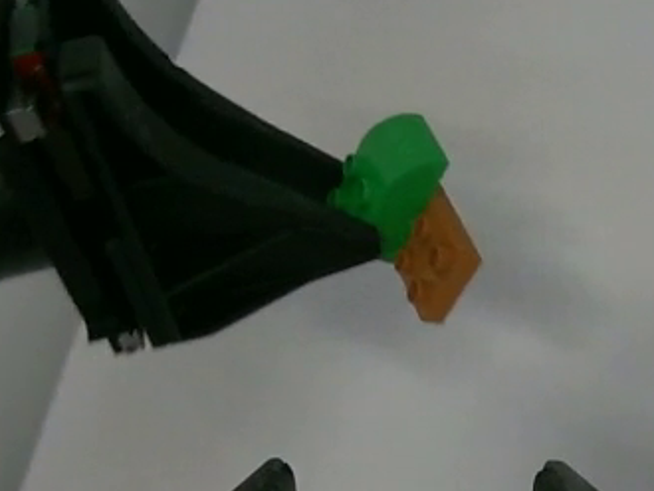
gripper opening for the green studded plastic brick (mm): 34
